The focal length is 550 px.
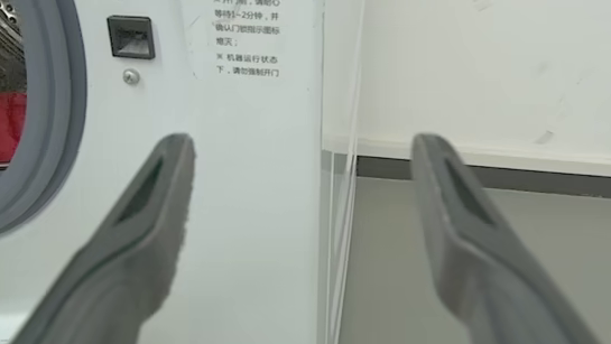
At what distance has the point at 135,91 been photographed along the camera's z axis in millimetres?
295

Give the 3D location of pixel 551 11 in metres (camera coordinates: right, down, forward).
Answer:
(0.358, -0.234, 0.797)

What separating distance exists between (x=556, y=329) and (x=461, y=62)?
839 mm

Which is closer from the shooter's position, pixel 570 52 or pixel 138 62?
pixel 138 62

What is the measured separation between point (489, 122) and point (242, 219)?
70.0 centimetres

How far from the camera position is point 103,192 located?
0.341m

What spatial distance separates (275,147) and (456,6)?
0.636m

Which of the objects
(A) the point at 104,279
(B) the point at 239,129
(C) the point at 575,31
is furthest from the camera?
(C) the point at 575,31

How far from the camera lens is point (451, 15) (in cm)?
82.4

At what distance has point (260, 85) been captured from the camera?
0.258 meters

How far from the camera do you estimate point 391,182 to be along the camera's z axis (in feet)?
3.294

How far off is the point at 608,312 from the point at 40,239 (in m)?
0.706

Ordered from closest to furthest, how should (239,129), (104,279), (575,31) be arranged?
(104,279), (239,129), (575,31)

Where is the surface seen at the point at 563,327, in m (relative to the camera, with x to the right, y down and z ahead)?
(0.033, 0.020, 0.074)

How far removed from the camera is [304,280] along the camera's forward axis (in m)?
0.327

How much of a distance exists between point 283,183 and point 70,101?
0.424 feet

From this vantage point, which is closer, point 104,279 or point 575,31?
point 104,279

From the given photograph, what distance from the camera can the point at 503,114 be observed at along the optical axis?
2.956 feet

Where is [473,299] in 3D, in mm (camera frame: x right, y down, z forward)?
(25, 19, 86)

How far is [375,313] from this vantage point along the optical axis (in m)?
0.761

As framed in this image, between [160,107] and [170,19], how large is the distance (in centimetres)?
5.2

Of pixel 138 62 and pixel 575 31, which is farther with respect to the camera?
pixel 575 31

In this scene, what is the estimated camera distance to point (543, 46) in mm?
828
